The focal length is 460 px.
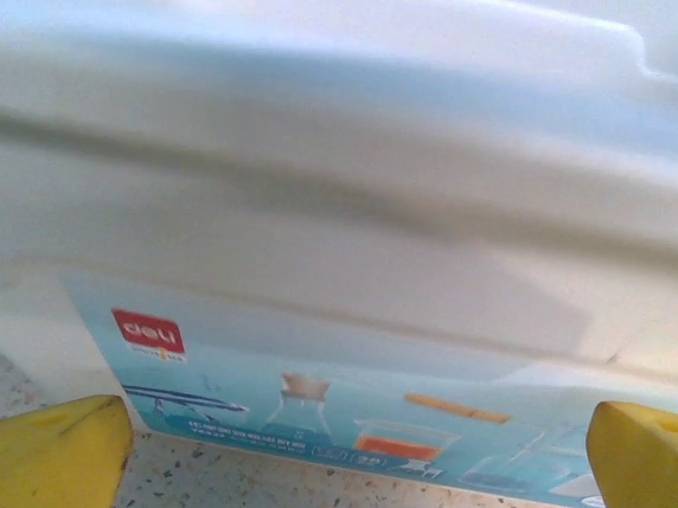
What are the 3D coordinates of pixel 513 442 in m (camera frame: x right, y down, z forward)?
(0.047, 0.051, 0.122)

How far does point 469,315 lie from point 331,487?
13.1cm

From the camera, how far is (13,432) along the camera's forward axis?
0.246 ft

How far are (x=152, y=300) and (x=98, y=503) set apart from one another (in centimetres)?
3.8

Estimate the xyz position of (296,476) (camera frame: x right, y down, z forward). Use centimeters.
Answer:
(-1.6, 8.7, 18.0)

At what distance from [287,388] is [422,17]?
0.204m

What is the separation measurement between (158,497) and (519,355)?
0.485ft

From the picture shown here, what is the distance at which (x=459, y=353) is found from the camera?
0.090 meters

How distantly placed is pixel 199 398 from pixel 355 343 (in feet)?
0.211

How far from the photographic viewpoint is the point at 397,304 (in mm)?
80

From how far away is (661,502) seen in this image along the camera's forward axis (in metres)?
0.071

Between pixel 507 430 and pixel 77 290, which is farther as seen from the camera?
pixel 507 430

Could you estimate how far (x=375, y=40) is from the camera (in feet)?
0.805

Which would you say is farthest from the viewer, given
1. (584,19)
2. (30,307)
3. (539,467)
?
(584,19)

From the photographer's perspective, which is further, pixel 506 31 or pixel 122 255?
pixel 506 31

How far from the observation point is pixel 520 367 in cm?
9.0

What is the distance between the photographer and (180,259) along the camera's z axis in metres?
0.080

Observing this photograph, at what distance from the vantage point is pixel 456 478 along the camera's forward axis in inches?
6.21

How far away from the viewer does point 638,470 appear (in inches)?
3.01

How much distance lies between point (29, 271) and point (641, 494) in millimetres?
120

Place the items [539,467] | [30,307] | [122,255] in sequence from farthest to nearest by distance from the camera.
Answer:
[539,467], [30,307], [122,255]

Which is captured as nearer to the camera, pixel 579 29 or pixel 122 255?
pixel 122 255

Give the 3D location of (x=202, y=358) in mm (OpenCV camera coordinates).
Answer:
(-33, 25, 112)
